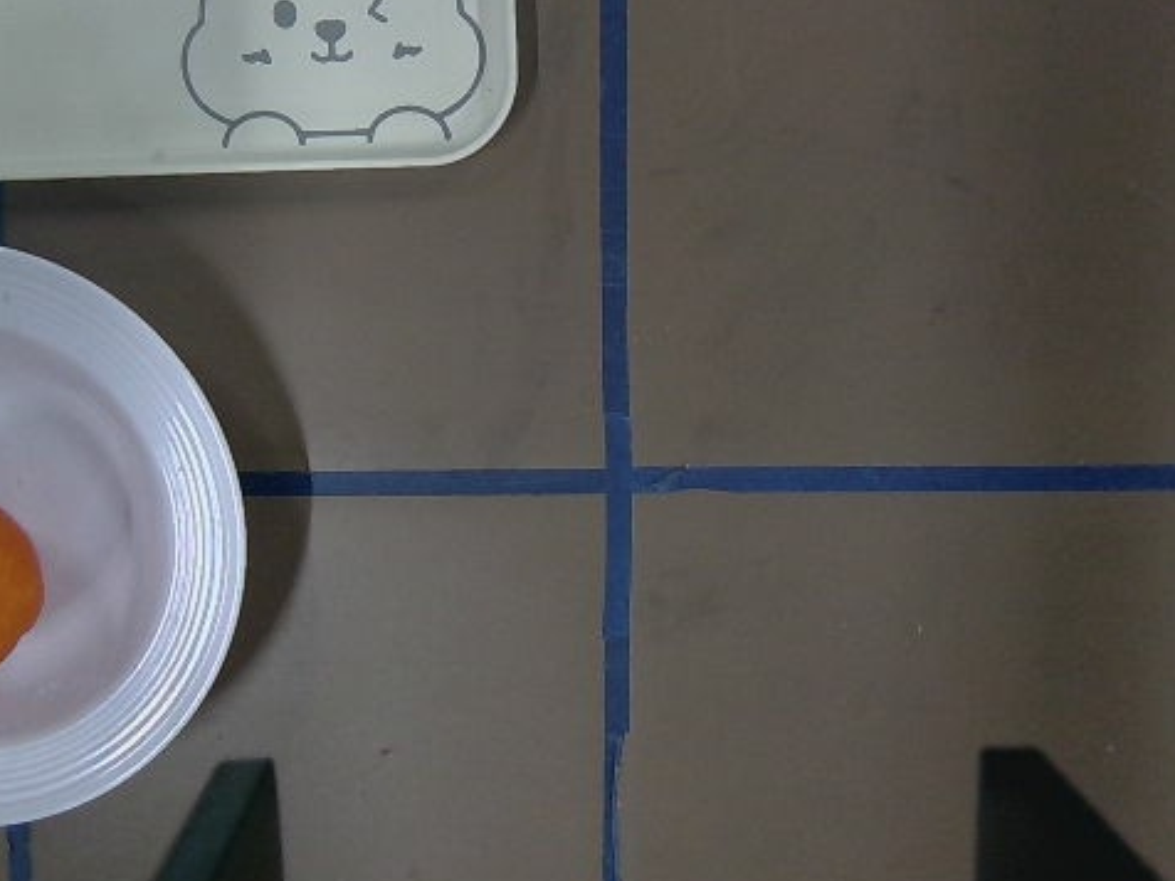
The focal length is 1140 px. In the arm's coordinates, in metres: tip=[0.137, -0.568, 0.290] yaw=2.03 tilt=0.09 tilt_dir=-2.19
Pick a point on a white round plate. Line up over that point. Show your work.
White round plate: pixel (18, 391)
Where the gripper would land: (601, 501)
Offset right in the picture: about -0.224 m
Offset up in the picture: about 0.048 m
Picture right, in the arm's axes = (cos(yaw), sin(yaw)) = (cos(2.03), sin(2.03)) = (-0.443, 0.896)
Picture up, in the arm's axes = (-sin(yaw), cos(yaw)) = (-0.896, -0.443)
Move = offset right * picture right + offset up * picture up = -0.224 * (-0.443, 0.896) + 0.048 * (-0.896, -0.443) = (0.056, -0.222) m
Target = tip + move = (0.137, -0.568) + (0.056, -0.222) = (0.193, -0.790) m
Length of the move = sqrt(0.056^2 + (-0.222)^2) = 0.229 m
Lined up to begin with (within 0.02 m)? 0.229 >= 0.02, so no
